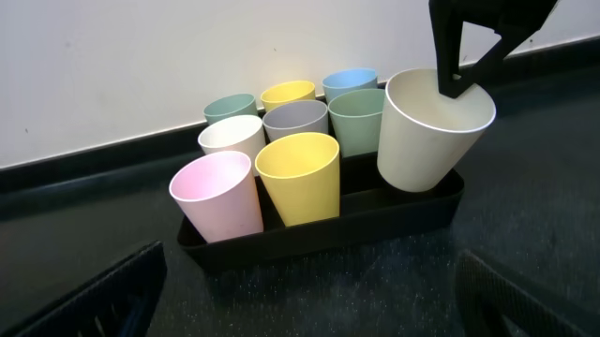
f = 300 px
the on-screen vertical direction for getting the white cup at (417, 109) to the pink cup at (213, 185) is down
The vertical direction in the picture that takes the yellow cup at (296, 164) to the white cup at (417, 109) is up.
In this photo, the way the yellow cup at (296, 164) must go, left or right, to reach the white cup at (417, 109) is right.
